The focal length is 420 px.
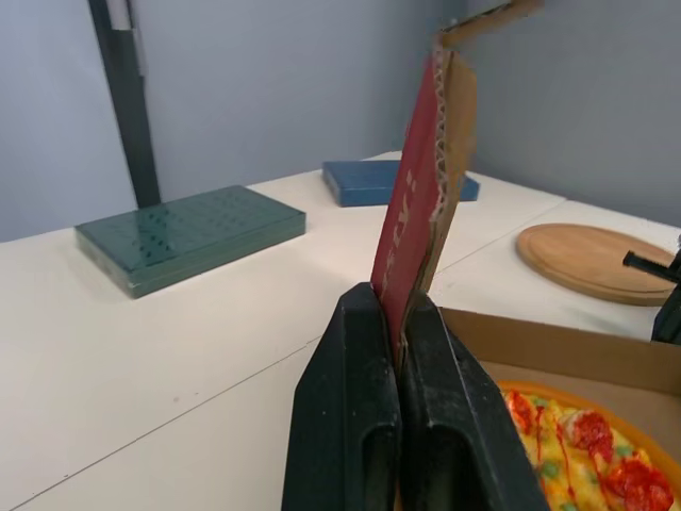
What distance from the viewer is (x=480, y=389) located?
63 millimetres

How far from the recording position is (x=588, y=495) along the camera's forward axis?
8.99 inches

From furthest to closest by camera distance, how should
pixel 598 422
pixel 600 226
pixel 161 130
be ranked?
pixel 161 130
pixel 600 226
pixel 598 422

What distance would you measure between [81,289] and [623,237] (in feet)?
2.243

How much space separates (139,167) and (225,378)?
622mm

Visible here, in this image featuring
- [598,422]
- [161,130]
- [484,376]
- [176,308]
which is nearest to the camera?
[484,376]

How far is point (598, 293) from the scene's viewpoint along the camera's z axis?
0.457 meters

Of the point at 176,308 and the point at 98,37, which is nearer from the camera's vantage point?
the point at 176,308

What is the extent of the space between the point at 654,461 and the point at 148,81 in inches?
34.94

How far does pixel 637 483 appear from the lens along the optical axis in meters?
0.231

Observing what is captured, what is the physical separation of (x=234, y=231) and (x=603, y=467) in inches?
16.63

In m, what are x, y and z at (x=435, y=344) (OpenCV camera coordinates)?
(0.015, 0.015, 0.068)

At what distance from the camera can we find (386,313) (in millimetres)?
77

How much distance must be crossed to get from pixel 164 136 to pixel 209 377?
0.663 metres

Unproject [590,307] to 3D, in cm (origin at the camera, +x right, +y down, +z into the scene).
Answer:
(26.5, 5.6, 44.3)

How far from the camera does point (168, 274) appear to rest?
44.7 cm

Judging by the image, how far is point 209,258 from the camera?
48.0 cm

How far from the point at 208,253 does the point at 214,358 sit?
15.9 centimetres

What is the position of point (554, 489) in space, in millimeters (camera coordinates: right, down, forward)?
(119, 131, 232)

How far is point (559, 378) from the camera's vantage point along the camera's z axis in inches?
12.86

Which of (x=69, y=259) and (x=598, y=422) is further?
(x=69, y=259)

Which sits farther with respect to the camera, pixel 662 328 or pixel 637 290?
pixel 637 290

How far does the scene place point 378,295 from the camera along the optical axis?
0.083 meters
